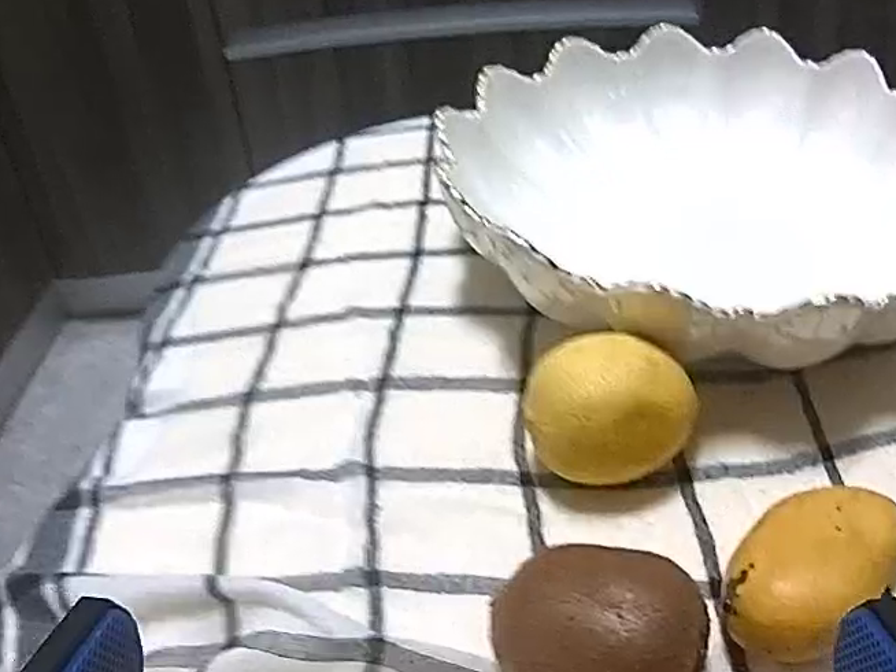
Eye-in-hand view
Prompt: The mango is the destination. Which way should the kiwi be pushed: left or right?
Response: right

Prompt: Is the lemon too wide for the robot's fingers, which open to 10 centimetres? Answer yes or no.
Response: no

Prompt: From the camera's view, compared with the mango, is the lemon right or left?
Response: left

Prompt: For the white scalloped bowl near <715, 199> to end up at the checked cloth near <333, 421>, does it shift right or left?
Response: left

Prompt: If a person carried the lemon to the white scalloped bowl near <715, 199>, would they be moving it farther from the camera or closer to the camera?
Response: farther

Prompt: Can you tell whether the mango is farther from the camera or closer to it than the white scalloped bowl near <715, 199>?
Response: closer

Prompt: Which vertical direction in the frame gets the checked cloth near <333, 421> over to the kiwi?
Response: down

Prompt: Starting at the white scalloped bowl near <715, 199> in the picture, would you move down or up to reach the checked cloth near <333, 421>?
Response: down

